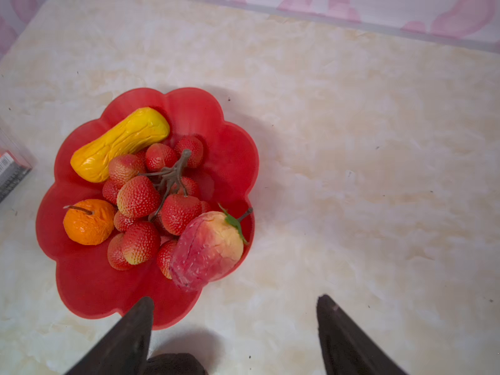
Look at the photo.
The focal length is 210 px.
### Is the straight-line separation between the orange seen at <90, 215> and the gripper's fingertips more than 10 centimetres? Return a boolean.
True

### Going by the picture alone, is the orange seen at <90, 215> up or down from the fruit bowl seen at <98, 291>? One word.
Up.

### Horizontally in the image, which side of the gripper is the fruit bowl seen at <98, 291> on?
Left.

